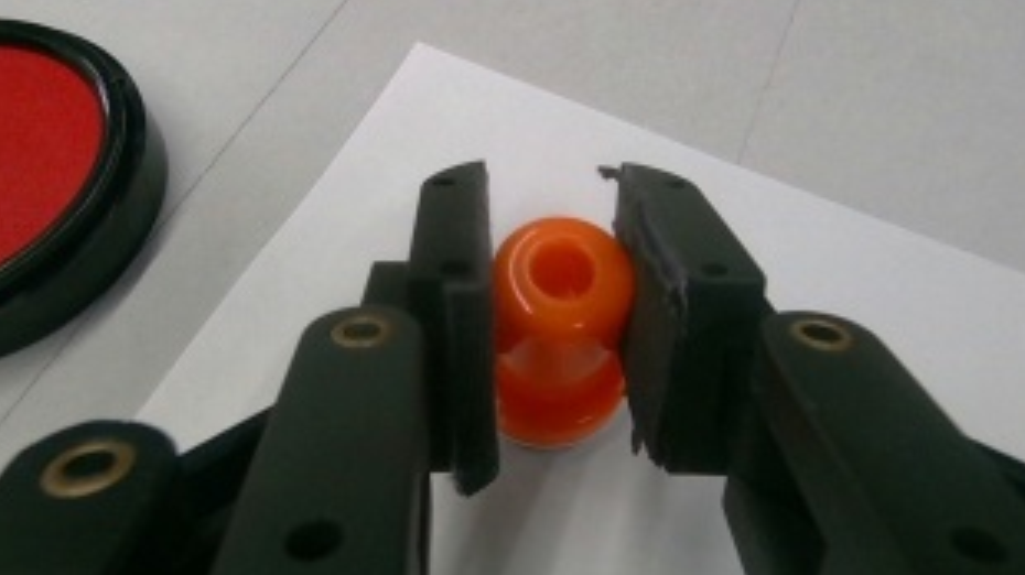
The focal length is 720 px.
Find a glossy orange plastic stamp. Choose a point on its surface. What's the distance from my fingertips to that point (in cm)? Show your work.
Where the fingertips would meet: pixel (534, 266), depth ≈ 10.8 cm
Glossy orange plastic stamp: pixel (563, 272), depth ≈ 9.9 cm
Ahead = object depth - fingertip depth = 9.9 - 10.8 = -0.9 cm
Right of the fingertips ≈ 0.4 cm
Down from the fingertips ≈ 0.1 cm
Straight-line distance = √(ahead² + right² + down²) = √((-0.9)² + 0.4² + 0.1²) = 1.0 cm
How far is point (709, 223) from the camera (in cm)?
8.9
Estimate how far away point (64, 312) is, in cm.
11.8
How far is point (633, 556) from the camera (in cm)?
10.4
